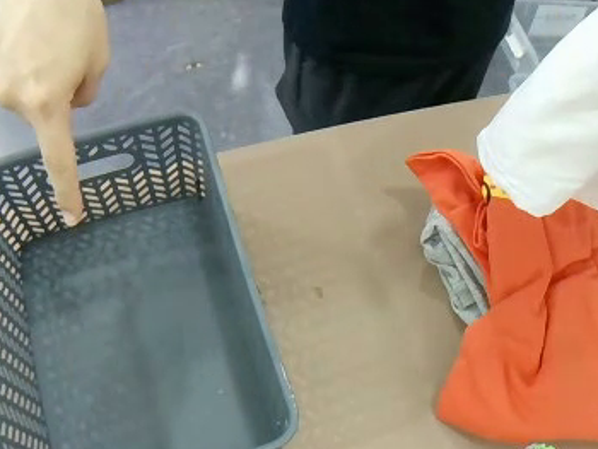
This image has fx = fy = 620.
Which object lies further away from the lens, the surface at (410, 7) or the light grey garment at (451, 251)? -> The surface at (410, 7) is the farther one.
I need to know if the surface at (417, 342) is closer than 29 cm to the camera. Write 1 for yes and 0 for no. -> 0
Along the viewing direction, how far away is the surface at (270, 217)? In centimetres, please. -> Depth: 63.0 cm.
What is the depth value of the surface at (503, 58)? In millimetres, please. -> Roughly 2013 mm.
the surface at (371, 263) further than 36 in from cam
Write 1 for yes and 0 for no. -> 0
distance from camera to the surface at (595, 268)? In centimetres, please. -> Depth: 52.9 cm.
